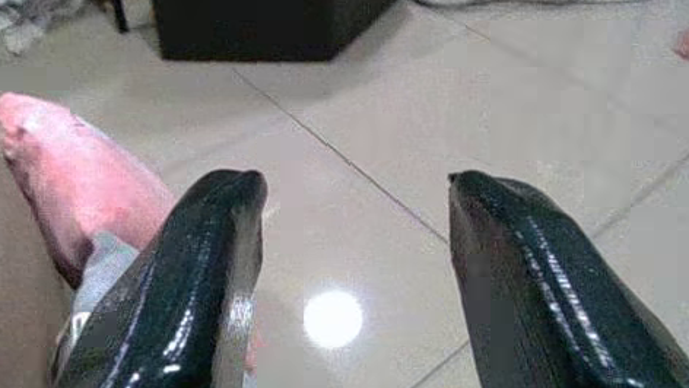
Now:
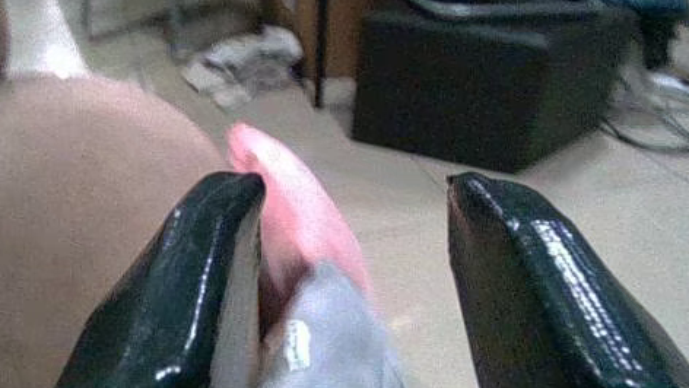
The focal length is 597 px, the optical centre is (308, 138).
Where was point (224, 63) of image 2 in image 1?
[5, 3]
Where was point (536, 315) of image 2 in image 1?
on the gripper
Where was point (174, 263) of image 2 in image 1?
on the gripper
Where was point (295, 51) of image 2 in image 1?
out of view
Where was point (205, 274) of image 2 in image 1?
on the gripper
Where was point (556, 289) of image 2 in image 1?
on the gripper
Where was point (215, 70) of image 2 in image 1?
out of view
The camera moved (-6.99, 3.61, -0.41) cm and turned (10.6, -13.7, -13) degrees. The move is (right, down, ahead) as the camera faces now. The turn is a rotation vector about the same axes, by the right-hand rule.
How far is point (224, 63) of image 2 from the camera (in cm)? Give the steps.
Same point in image 1: (5, 3)
Lens distortion: small
Corrected for the turn = (5, 3) rotated by (-10.6, 13.7, 13) degrees = (195, 79)
Disparity in x = 195 - 224 = -29 px
Pixels from centre = 195 - 308 = -113 px
Depth = (focal length × move right - pixels from centre × move ahead) / disparity = (597 × (-6.99) - (-113) × (-0.41)) / (-29) = (-4173.03 - 46.33) / (-29) = -4219.36 / (-29) = 145.5 cm
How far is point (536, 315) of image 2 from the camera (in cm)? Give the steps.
Same point in image 1: it moves with the camera, so can't triangulate
Estimated depth ≈ 6.4 cm
